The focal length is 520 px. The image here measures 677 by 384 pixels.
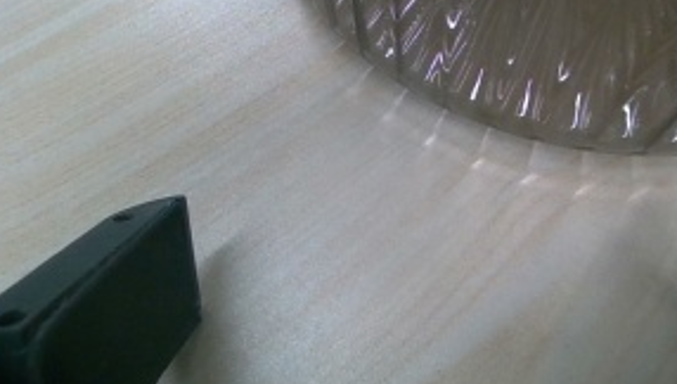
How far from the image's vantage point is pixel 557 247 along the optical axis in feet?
0.33

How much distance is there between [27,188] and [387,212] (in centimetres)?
7.8

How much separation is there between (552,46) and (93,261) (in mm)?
86

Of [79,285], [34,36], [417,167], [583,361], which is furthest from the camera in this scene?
[34,36]

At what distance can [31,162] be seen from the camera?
121 mm

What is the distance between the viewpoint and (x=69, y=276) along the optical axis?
0.218ft

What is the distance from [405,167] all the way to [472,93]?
2.2cm

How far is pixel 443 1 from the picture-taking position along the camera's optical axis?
0.10m

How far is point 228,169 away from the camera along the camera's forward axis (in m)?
0.12

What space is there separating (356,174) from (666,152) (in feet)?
0.23

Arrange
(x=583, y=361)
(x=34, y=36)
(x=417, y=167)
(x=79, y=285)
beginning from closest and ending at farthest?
(x=79, y=285) → (x=583, y=361) → (x=417, y=167) → (x=34, y=36)

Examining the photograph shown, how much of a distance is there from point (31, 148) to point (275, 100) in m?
0.06

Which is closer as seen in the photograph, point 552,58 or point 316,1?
point 552,58

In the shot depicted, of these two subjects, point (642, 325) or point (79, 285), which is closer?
point (79, 285)

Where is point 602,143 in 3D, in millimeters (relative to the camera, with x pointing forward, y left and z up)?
(107, -58, 11)

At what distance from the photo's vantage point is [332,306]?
10.0 cm

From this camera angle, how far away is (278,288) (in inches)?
4.05

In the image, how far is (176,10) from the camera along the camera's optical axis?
0.456 ft

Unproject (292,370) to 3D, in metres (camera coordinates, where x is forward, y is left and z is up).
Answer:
(0.096, 0.008, -0.033)

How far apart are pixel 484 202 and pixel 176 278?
62 mm

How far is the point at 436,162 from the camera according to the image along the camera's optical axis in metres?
0.11

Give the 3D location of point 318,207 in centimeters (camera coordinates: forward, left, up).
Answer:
(11.0, 0.4, -0.3)

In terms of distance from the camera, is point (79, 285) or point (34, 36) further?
point (34, 36)
